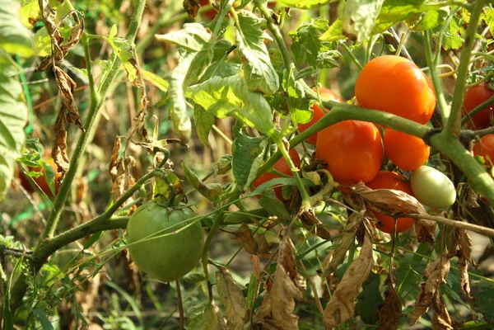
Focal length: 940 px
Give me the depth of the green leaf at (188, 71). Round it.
It's roughly 66 cm from the lens.
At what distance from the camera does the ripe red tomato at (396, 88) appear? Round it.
Roughly 72 cm from the viewpoint.
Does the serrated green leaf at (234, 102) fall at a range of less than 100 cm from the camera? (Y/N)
Y
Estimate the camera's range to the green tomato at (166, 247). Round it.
Roughly 76 cm.
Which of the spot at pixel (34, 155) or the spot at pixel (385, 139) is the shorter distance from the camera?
The closer one is the spot at pixel (385, 139).
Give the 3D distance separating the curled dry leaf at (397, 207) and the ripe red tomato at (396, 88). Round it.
They're about 9 cm apart.
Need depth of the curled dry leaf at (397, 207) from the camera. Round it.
71 cm or so.
